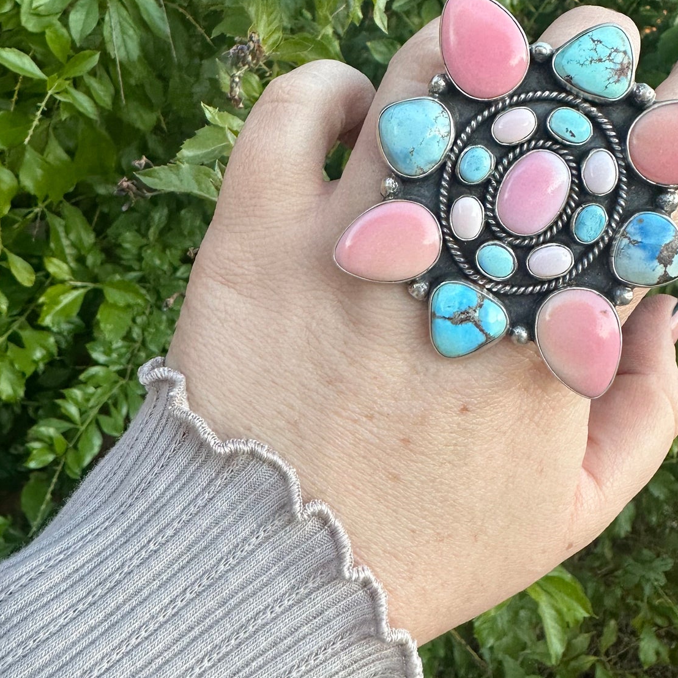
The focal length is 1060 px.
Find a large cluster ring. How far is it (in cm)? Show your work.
Position in the image: (533, 191)
Edge pixels: (437, 350), (625, 35)
Span in the image = √((625 - 437)² + (350 - 35)²) = 367 px
Real span ≈ 6.0 cm
Depth = focal length · real span / span in the image = 1060 · 6.0 / 367 = 17.3 cm
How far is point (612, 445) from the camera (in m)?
0.202
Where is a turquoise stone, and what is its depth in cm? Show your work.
Position in the image: (415, 134)
Edge pixels: (402, 174), (428, 97)
Span in the image = √((428 - 402)² + (174 - 97)²) = 81 px
Real span ≈ 1.3 cm
Depth = focal length · real span / span in the image = 1060 · 1.3 / 81 = 17.0 cm
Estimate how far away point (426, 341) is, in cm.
17.7
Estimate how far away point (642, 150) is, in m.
0.175
